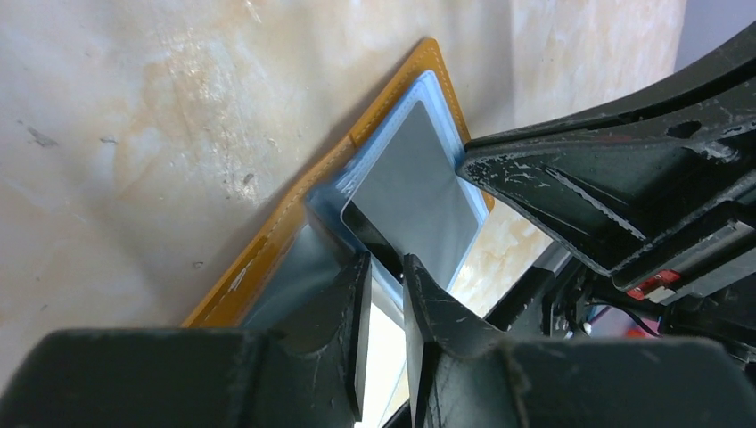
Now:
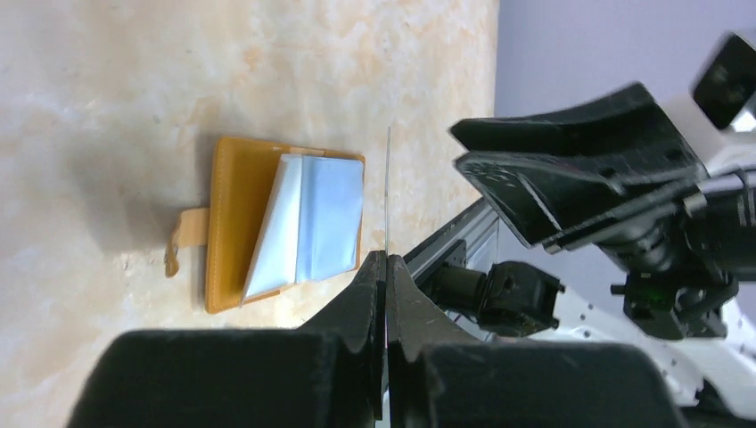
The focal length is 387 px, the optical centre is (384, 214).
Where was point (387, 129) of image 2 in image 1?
[537, 56]
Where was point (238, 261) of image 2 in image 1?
hidden
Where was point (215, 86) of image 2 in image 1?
[185, 30]
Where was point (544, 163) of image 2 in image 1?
moved
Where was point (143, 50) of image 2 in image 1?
out of view
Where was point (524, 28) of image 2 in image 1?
out of view
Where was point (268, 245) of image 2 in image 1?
hidden
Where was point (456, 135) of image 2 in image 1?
moved
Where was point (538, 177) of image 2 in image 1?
moved
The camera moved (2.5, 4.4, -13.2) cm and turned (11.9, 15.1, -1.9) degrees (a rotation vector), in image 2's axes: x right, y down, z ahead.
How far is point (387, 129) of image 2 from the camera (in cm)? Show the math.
Same point in image 1: (537, 56)
Lens distortion: small
With the camera's turn undone = (537, 56) rotated by (-11.9, -15.1, 1.9) degrees = (426, 154)
Parallax in x = 426 − 387 = 39 px
Pixels from centre = 426 − 384 = 42 px
Depth = (focal length × move right − pixels from centre × move ahead) / parallax = (387 × 2.5 − 42 × (-13.2)) / 39 = (967.5 − (-554.4)) / 39 = 1521.9 / 39 = 39.0 cm
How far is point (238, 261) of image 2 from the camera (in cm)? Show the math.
Same point in image 1: hidden, so can't triangulate
Depth by eye ≈ 23.3 cm
